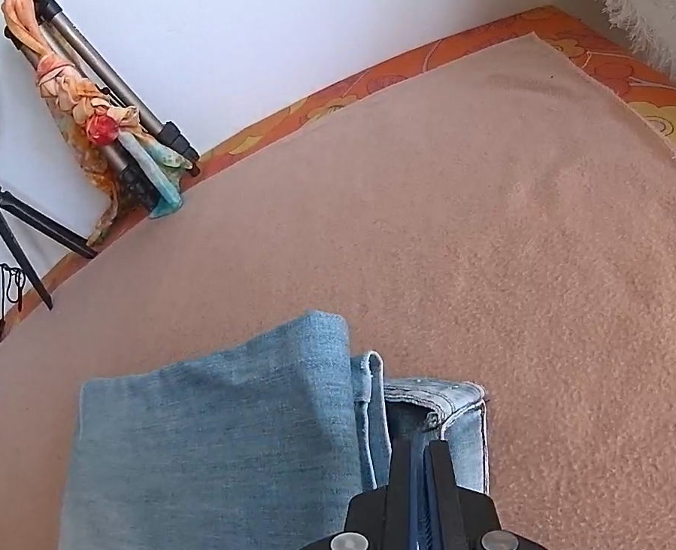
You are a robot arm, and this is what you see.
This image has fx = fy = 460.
[INFO] depth margin pixel 98,391 over pixel 673,520: 14.0 cm.
[INFO] pixel 119,278 distance from pixel 495,25: 48.1 cm.
[INFO] nearer the camera, pixel 233,126 or pixel 674,488: Pixel 674,488.
[INFO] measured distance pixel 541,501 to pixel 233,126: 49.9 cm.
